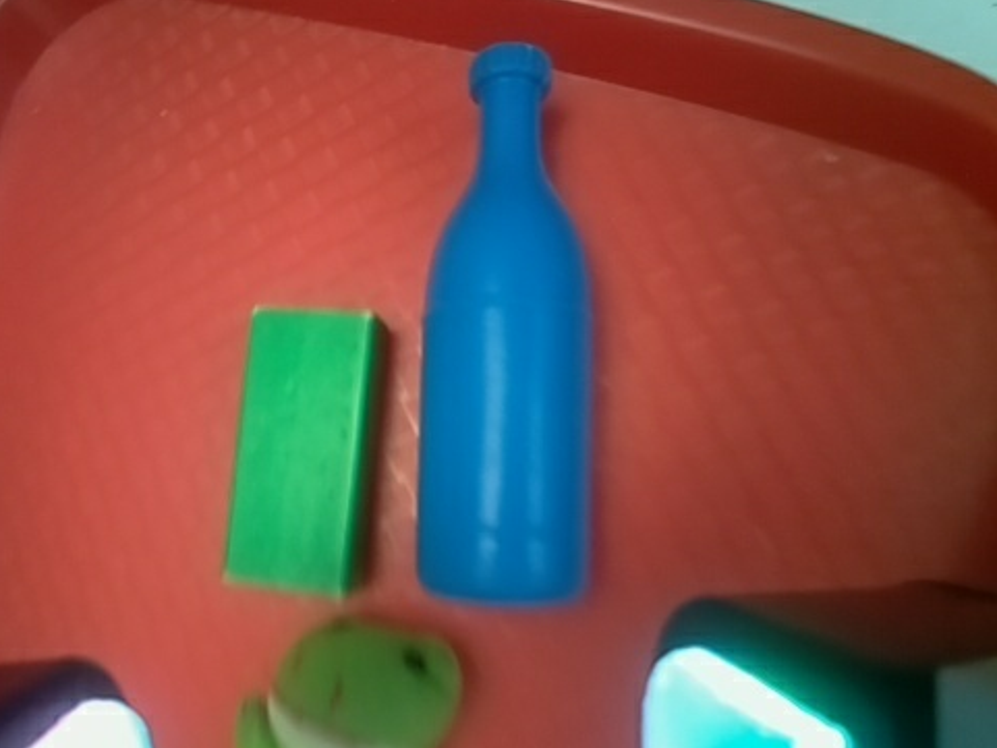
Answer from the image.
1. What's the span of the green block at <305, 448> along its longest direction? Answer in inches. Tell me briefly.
Roughly 2 inches at its longest.
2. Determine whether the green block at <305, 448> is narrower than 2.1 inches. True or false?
true
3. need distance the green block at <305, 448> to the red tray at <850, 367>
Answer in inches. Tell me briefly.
4 inches
